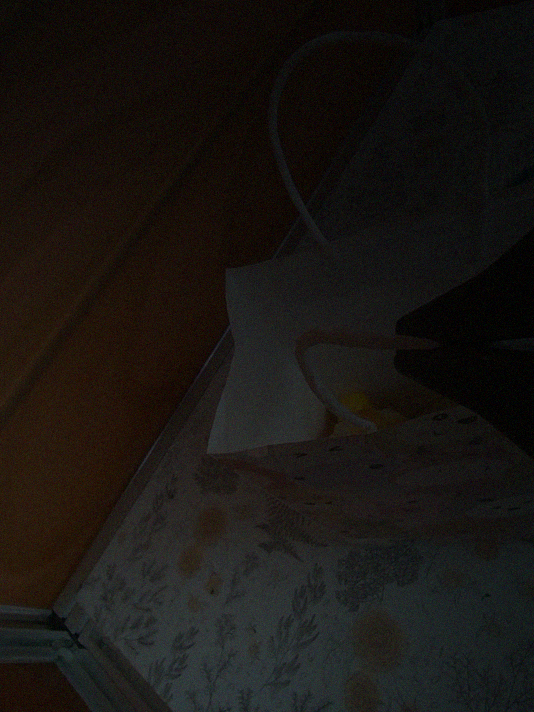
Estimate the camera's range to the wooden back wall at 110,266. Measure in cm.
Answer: ~48.1 cm
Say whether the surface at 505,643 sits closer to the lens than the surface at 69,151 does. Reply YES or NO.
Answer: YES
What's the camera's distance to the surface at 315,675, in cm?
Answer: ~35.2 cm
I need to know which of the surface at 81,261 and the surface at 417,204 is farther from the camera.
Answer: The surface at 417,204
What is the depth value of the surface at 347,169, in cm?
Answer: ~68.5 cm
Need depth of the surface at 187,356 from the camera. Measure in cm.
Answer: ~59.5 cm
